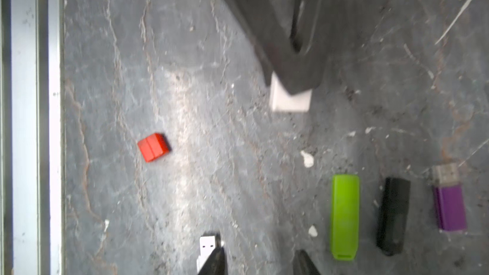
Operator: Looking at the image, is the purple drive situated on the gripper's left or right?
Robot: right
Operator: how far do I still have to push forward to be even with the purple drive
Use centimetres. Number only.
Robot: 5.3
